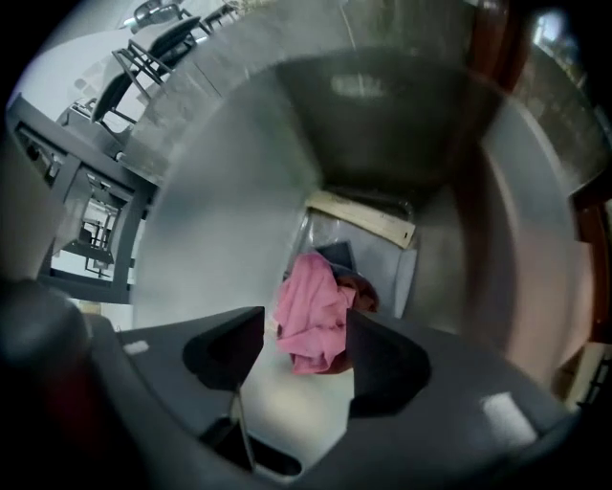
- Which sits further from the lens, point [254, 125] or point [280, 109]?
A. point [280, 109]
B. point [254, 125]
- B
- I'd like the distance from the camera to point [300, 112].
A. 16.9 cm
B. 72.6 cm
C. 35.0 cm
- A
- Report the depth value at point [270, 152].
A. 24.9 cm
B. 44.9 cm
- A
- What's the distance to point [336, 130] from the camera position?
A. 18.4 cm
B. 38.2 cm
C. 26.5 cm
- A
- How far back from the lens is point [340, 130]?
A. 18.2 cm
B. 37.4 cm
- A
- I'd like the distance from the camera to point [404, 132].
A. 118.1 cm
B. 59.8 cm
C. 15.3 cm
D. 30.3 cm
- C
